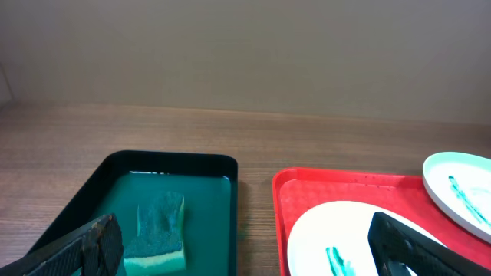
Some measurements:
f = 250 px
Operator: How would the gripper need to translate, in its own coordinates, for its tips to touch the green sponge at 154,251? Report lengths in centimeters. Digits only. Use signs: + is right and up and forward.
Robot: (-8.8, -13.1, 9.6)
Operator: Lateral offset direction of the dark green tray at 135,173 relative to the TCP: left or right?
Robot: left
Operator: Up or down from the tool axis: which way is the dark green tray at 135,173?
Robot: down
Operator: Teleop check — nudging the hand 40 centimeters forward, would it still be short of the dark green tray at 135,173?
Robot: No
